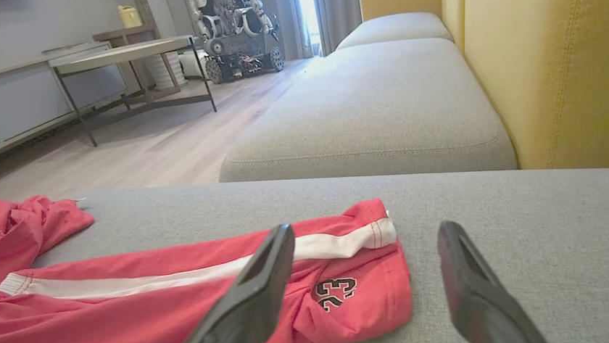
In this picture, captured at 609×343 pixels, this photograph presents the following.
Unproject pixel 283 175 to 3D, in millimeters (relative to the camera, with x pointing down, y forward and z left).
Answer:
(8, 673, 37)

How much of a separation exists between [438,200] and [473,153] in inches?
10.79

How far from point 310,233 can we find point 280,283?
20.8 cm

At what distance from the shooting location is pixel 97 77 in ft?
9.016

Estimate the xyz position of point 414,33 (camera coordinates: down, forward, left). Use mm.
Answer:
(-664, 1722, -529)

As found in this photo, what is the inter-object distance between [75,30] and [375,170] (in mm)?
3172

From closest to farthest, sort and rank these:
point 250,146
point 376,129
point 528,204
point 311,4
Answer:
1. point 528,204
2. point 376,129
3. point 250,146
4. point 311,4

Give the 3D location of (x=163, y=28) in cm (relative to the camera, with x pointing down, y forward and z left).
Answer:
(-137.2, 382.0, 134.4)

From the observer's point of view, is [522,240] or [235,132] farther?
[235,132]

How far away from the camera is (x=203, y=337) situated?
0.070 meters

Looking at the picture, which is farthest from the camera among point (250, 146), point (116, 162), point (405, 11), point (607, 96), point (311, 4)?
point (311, 4)

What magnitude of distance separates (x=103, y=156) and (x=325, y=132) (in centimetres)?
178.0

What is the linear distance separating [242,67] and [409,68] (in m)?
2.709

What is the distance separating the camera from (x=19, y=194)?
182.5 centimetres

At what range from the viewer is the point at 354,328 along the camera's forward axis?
8.15 inches

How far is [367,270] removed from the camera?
268 millimetres

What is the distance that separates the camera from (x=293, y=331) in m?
0.223

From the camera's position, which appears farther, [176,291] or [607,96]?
[607,96]

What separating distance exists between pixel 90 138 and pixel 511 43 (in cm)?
234.6

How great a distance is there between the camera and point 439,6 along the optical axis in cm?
254.6

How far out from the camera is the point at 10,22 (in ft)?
8.398

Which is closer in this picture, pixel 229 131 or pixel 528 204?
pixel 528 204

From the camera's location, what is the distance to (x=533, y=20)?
51.6cm
